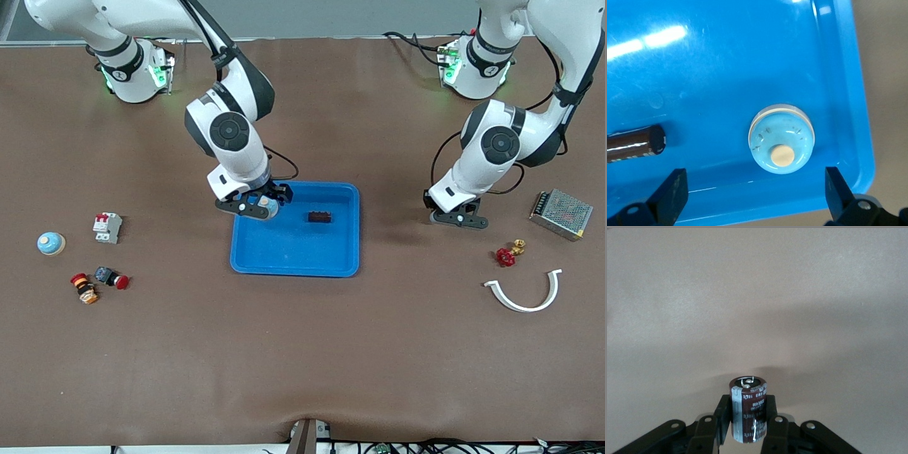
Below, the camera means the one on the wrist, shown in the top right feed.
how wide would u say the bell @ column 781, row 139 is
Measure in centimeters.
about 6.1 centimeters
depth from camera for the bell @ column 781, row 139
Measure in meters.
about 0.200 meters
